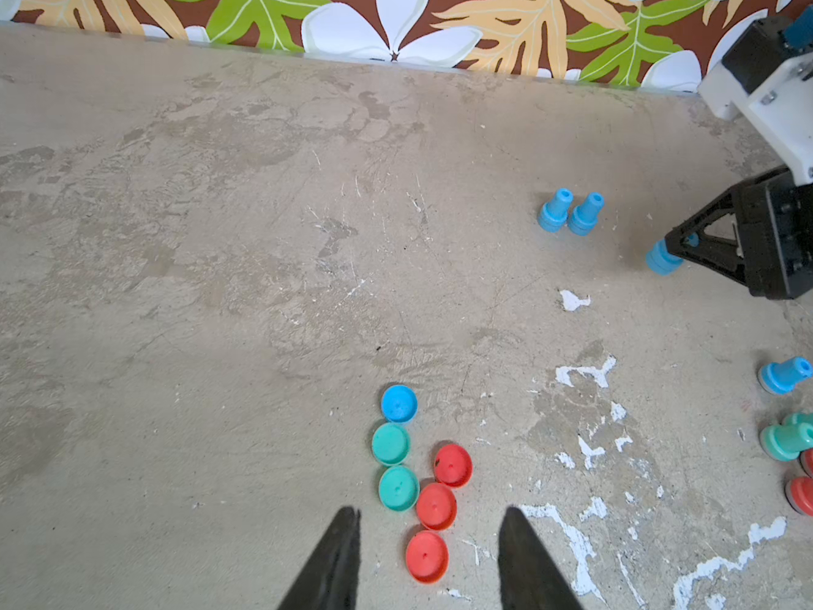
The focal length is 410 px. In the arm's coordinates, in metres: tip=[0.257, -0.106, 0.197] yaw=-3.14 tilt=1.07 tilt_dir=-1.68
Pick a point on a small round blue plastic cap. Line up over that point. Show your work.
Small round blue plastic cap: pixel (398, 400)
Where the gripper would land: (370, 571)
Offset right in the picture ≈ 0.012 m
Offset up in the picture ≈ 0.098 m
Picture right, in the arm's axes = (cos(yaw), sin(yaw)) = (cos(-3.14), sin(-3.14)) = (-1.000, -0.002)
Picture up, in the arm's axes = (-sin(yaw), cos(yaw)) = (0.002, -1.000)
Move = offset right * picture right + offset up * picture up = 0.012 * (-1.000, -0.002) + 0.098 * (0.002, -1.000) = (-0.012, -0.098) m
New position = tip + move = (0.257, -0.106) + (-0.012, -0.098) = (0.245, -0.204) m
Length of the move = sqrt((-0.012)^2 + (-0.098)^2) = 0.099 m
Lined up before moving (within 0.02 m)? 0.099 >= 0.02, so no
